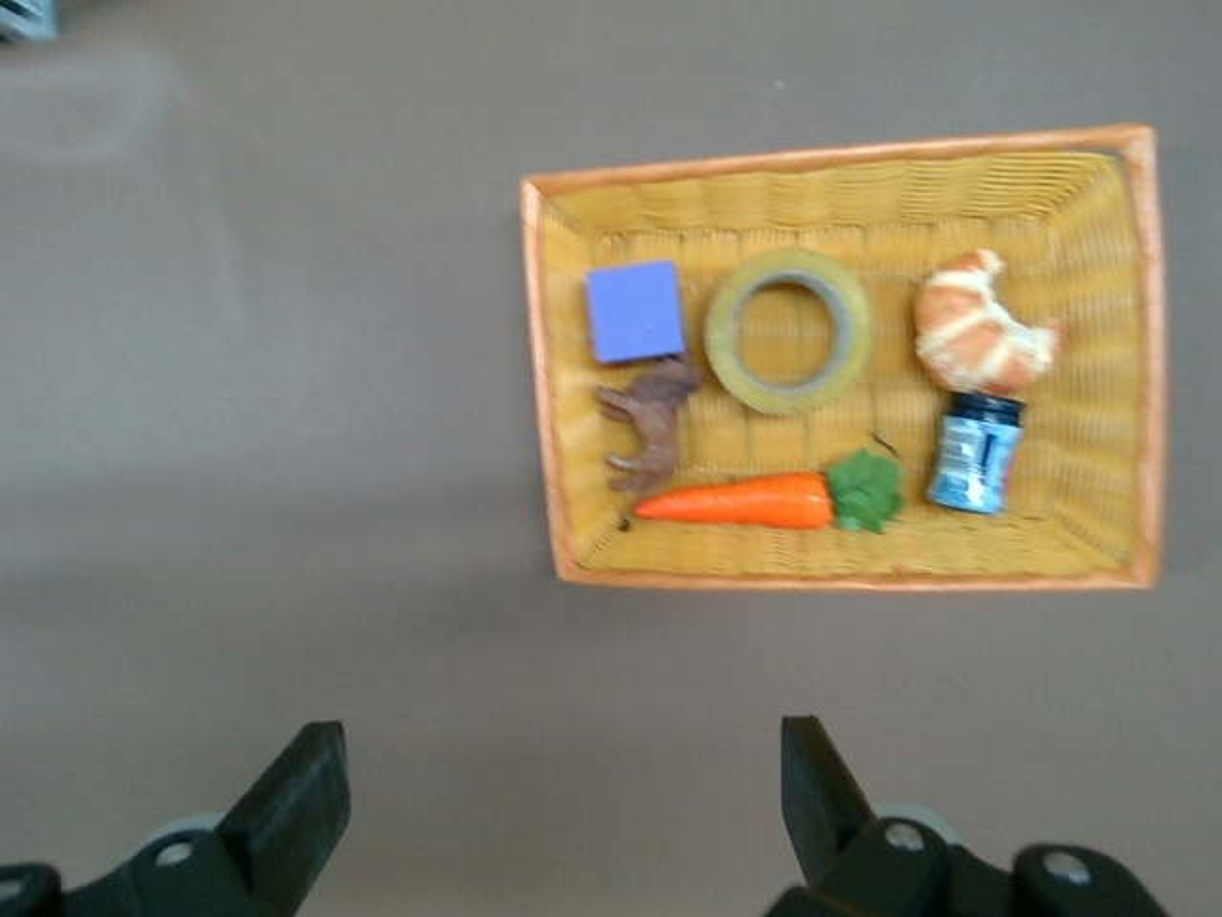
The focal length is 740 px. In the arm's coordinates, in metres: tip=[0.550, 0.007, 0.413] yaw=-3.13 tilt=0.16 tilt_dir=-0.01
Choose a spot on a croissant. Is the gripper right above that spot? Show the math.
Croissant: at (974, 348)
Where the gripper would land: (682, 479)
Gap right in the picture ≈ 0.194 m
Gap up in the picture ≈ 0.095 m
Picture right, in the arm's axes = (cos(yaw), sin(yaw)) = (cos(-3.13), sin(-3.13)) = (-1.000, -0.012)
Picture up, in the arm's axes = (-sin(yaw), cos(yaw)) = (0.012, -1.000)
Move = gap right * picture right + gap up * picture up = 0.194 * (-1.000, -0.012) + 0.095 * (0.012, -1.000) = (-0.193, -0.097) m
Goal = tip + move = (0.550, 0.007) + (-0.193, -0.097) = (0.357, -0.090) m
Length of the move = sqrt((-0.193)^2 + (-0.097)^2) = 0.216 m
Lined up (within 0.02 m)? 0.216 >= 0.02, so no
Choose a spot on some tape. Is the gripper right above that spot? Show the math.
Tape: at (808, 268)
Where the gripper would land: (682, 479)
Gap right in the picture ≈ 0.086 m
Gap up in the picture ≈ 0.149 m
Picture right, in the arm's axes = (cos(yaw), sin(yaw)) = (cos(-3.13), sin(-3.13)) = (-1.000, -0.012)
Picture up, in the arm's axes = (-sin(yaw), cos(yaw)) = (0.012, -1.000)
Move = gap right * picture right + gap up * picture up = 0.086 * (-1.000, -0.012) + 0.149 * (0.012, -1.000) = (-0.084, -0.150) m
Goal = tip + move = (0.550, 0.007) + (-0.084, -0.150) = (0.466, -0.143) m
Length of the move = sqrt((-0.084)^2 + (-0.150)^2) = 0.172 m
Lined up (within 0.02 m)? 0.172 >= 0.02, so no
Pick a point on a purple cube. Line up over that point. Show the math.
Purple cube: at (634, 297)
Where the gripper would land: (682, 479)
Gap right in the picture ≈ -0.028 m
Gap up in the picture ≈ 0.131 m
Picture right, in the arm's axes = (cos(yaw), sin(yaw)) = (cos(-3.13), sin(-3.13)) = (-1.000, -0.012)
Picture up, in the arm's axes = (-sin(yaw), cos(yaw)) = (0.012, -1.000)
Move = gap right * picture right + gap up * picture up = -0.028 * (-1.000, -0.012) + 0.131 * (0.012, -1.000) = (0.030, -0.131) m
Goal = tip + move = (0.550, 0.007) + (0.030, -0.131) = (0.580, -0.124) m
Length of the move = sqrt(0.030^2 + (-0.131)^2) = 0.134 m
Lined up already (within 0.02 m)? 0.134 >= 0.02, so no
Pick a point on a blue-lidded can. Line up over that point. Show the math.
Blue-lidded can: at (982, 425)
Where the gripper would land: (682, 479)
Gap right in the picture ≈ 0.202 m
Gap up in the picture ≈ 0.045 m
Picture right, in the arm's axes = (cos(yaw), sin(yaw)) = (cos(-3.13), sin(-3.13)) = (-1.000, -0.012)
Picture up, in the arm's axes = (-sin(yaw), cos(yaw)) = (0.012, -1.000)
Move = gap right * picture right + gap up * picture up = 0.202 * (-1.000, -0.012) + 0.045 * (0.012, -1.000) = (-0.201, -0.047) m
Goal = tip + move = (0.550, 0.007) + (-0.201, -0.047) = (0.349, -0.040) m
Length of the move = sqrt((-0.201)^2 + (-0.047)^2) = 0.206 m
Lined up already (within 0.02 m)? 0.206 >= 0.02, so no
